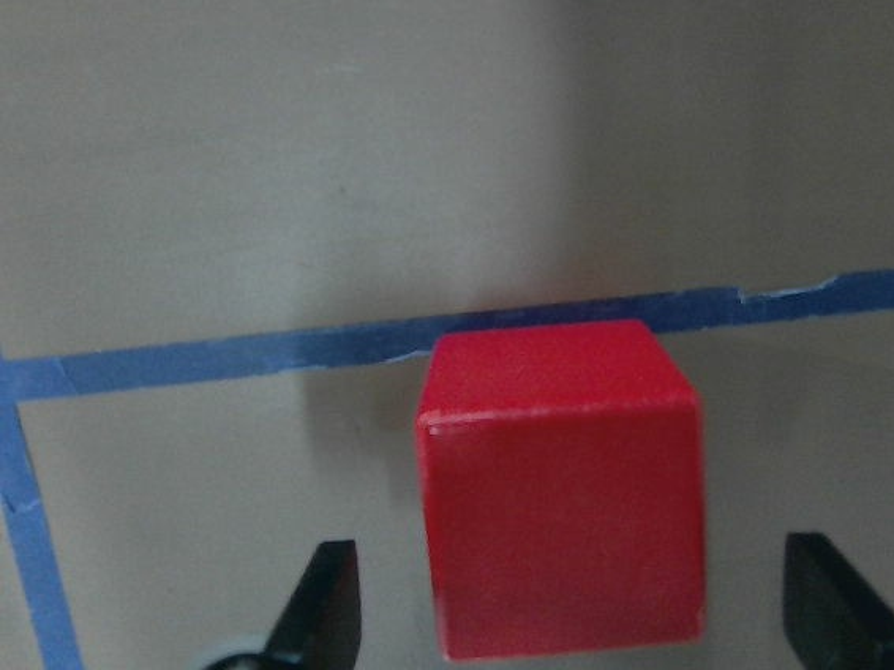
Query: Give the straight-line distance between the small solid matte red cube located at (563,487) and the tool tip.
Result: Around 4.3 cm
